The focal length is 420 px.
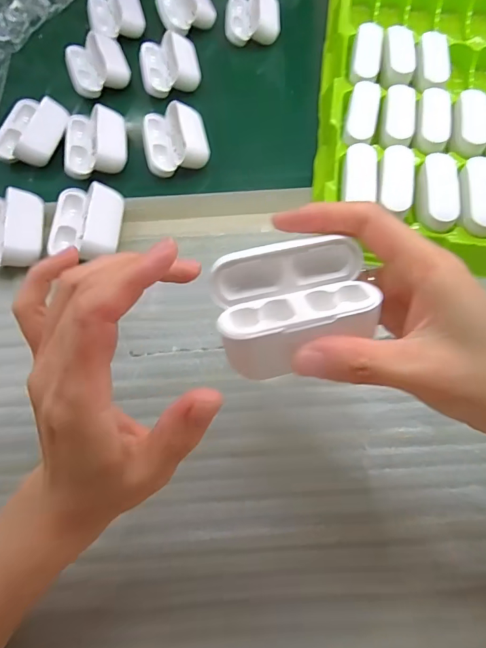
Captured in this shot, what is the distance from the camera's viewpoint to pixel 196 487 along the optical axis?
0.28 m

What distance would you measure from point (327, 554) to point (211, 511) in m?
0.08

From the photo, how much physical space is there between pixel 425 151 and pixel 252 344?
0.849ft

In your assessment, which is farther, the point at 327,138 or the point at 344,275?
the point at 327,138

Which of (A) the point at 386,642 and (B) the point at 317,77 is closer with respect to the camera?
(A) the point at 386,642

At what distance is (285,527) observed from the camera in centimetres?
27.2

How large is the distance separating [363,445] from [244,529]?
0.09 metres

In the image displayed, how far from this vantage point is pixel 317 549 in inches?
10.44

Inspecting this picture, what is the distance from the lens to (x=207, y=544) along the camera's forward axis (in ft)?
0.90

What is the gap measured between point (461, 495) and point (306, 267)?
196mm

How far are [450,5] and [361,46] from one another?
0.14m

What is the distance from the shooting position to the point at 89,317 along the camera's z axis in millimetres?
149

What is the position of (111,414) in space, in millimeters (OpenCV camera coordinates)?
(-50, 34, 163)

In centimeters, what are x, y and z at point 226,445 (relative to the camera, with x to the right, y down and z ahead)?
(-1.1, 8.0, 28.6)

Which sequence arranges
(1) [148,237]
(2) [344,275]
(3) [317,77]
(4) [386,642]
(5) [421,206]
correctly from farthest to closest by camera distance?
1. (3) [317,77]
2. (1) [148,237]
3. (5) [421,206]
4. (4) [386,642]
5. (2) [344,275]

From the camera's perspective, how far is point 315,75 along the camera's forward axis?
398 millimetres

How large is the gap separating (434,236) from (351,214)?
0.16 meters

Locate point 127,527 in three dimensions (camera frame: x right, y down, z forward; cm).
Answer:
(-7.1, 12.5, 27.0)

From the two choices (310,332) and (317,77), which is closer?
(310,332)

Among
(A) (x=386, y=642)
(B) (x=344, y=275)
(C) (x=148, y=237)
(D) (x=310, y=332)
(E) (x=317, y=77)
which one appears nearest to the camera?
(D) (x=310, y=332)

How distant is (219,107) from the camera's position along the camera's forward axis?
39.6 centimetres

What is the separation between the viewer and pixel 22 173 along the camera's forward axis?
0.39m

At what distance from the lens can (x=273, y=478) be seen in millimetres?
280
